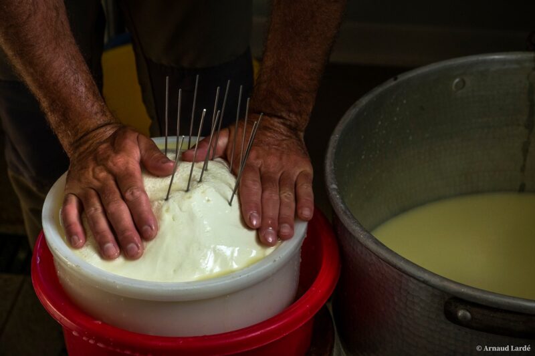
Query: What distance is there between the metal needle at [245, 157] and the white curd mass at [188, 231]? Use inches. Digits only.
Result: 5.2
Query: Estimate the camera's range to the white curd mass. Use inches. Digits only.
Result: 43.8
